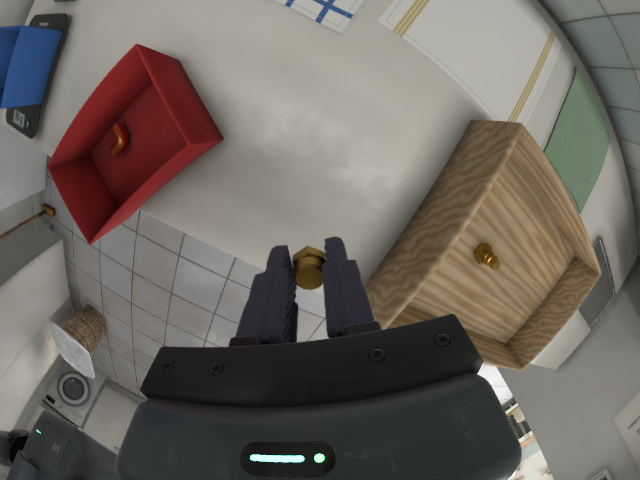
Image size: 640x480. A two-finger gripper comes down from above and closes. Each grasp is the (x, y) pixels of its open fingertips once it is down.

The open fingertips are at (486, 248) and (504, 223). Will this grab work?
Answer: No

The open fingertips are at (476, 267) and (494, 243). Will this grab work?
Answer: Yes

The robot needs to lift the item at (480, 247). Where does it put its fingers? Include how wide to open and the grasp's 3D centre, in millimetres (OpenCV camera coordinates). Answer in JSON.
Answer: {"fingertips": [[465, 268], [500, 238]], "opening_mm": 70, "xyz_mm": [232, 19, 300]}

